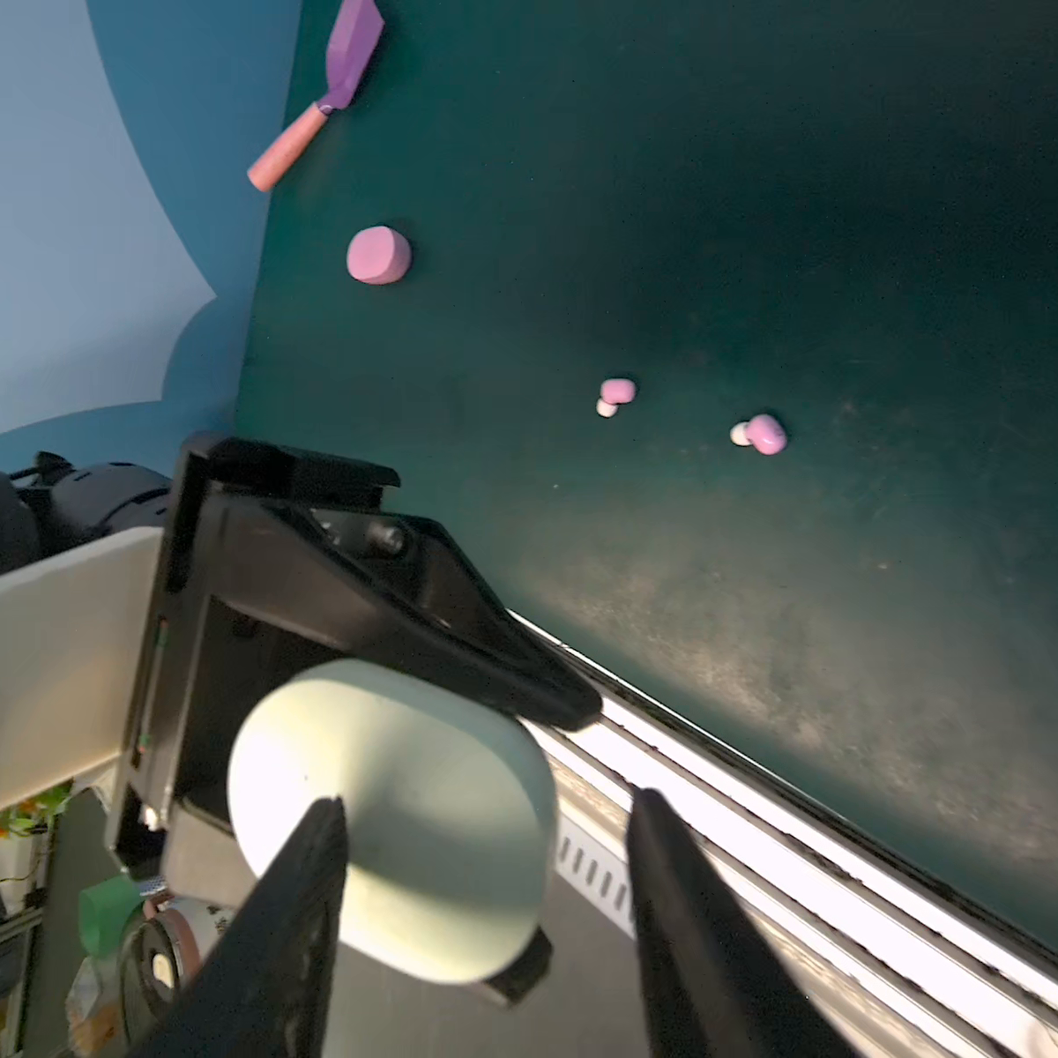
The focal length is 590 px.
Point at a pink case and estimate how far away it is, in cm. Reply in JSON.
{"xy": [378, 254], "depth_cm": 50.2}
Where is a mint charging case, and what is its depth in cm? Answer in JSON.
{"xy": [422, 778], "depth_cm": 9.5}
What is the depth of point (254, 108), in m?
0.623
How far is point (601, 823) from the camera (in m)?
0.397
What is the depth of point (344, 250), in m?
0.569
